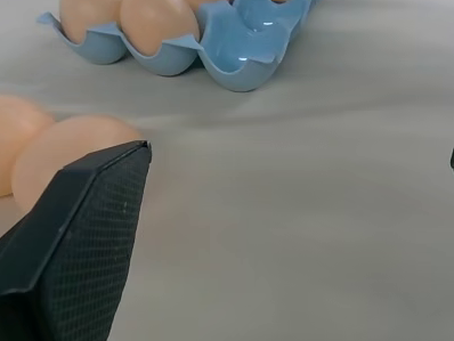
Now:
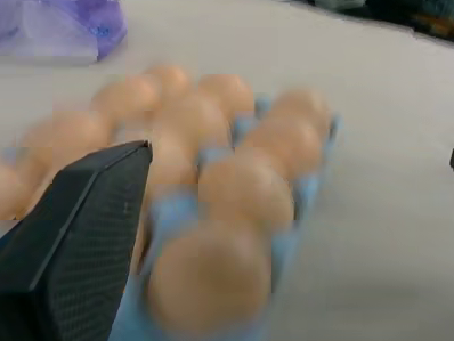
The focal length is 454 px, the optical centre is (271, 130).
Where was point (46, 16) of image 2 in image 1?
out of view
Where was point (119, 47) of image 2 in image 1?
out of view
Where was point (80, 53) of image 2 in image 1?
out of view
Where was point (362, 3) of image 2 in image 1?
out of view
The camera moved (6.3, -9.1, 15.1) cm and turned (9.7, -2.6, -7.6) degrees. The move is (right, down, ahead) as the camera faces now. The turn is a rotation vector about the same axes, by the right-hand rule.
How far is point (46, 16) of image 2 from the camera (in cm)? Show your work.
Same point in image 1: out of view, so can't triangulate
Estimated depth ≈ 41.8 cm
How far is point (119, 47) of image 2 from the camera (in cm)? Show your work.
Same point in image 1: out of view, so can't triangulate
Estimated depth ≈ 47.8 cm
